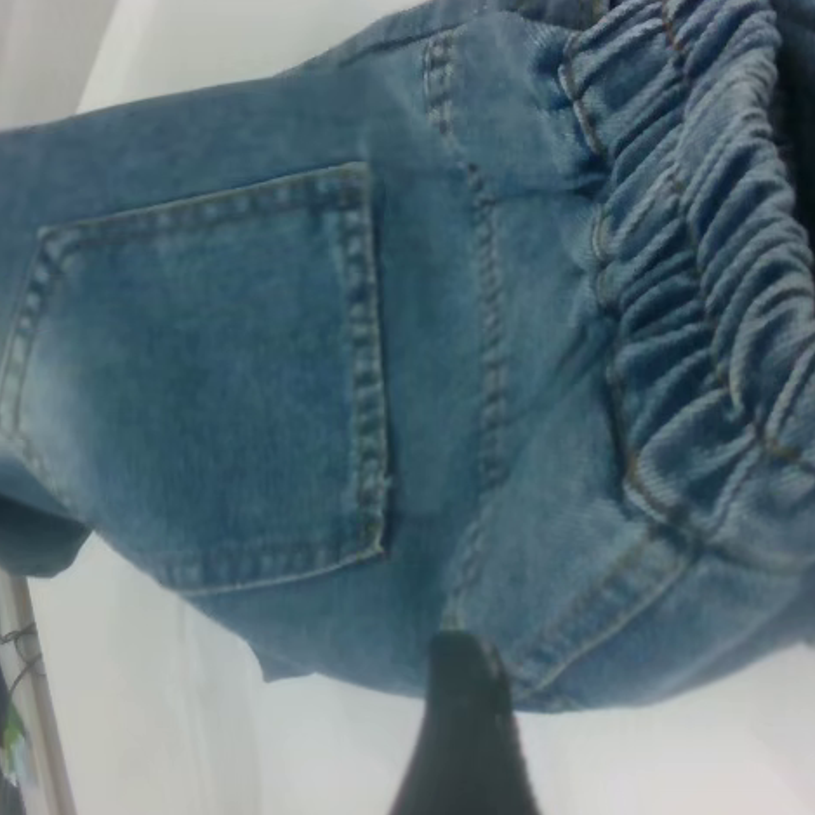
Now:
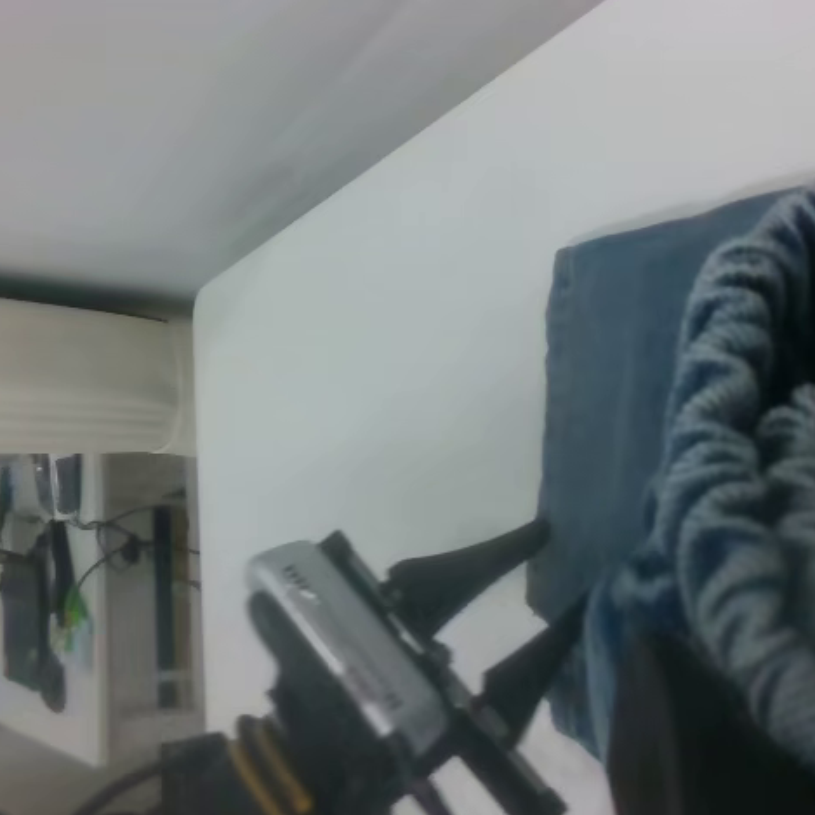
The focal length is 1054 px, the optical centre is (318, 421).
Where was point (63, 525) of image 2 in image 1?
out of view
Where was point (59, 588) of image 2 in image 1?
out of view
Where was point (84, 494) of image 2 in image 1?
out of view
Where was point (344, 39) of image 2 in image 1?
out of view
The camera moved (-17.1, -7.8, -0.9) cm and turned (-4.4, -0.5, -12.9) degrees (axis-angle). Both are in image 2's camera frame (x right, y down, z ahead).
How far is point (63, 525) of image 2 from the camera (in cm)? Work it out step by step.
Match in image 1: out of view, so can't triangulate
Estimated depth ≈ 203.1 cm
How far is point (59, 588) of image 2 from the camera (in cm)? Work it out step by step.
Match in image 1: out of view, so can't triangulate
Estimated depth ≈ 202.1 cm
